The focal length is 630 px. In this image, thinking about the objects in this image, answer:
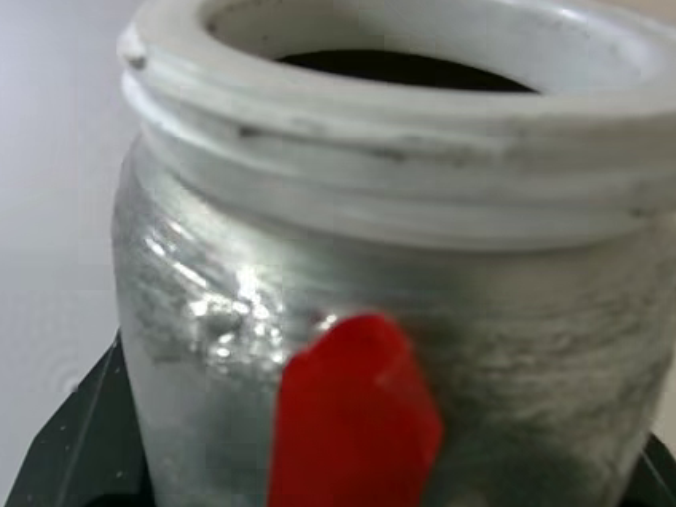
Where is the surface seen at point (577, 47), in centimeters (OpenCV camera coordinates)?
(2.4, -2.1, 6.5)

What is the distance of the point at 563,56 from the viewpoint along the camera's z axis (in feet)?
0.22

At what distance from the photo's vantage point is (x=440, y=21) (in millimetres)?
67

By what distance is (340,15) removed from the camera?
6.6 centimetres

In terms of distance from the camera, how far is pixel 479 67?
0.226 feet

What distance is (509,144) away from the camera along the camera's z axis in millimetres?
66

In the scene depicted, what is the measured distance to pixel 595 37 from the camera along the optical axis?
2.55 inches

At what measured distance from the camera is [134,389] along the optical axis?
0.06 m

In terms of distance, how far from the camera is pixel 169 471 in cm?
5.7

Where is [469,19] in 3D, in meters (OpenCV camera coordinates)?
(0.013, -0.024, 0.067)

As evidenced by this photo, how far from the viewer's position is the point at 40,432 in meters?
0.06

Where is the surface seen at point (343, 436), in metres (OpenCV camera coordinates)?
(0.000, 0.017, 0.058)
